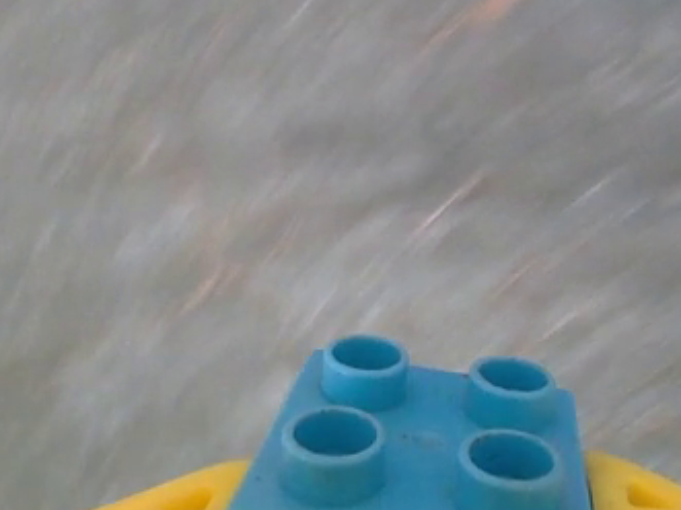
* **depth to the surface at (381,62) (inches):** 12
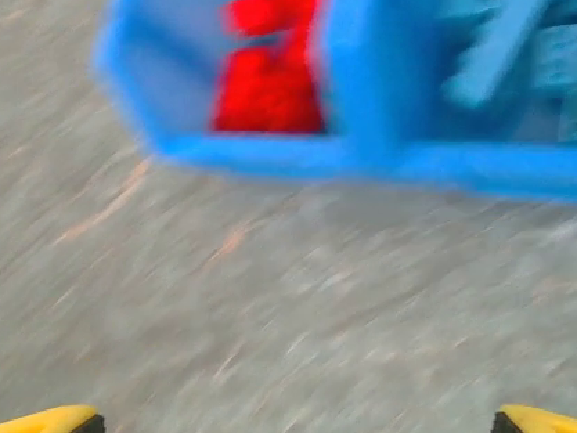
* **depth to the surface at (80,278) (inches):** 17
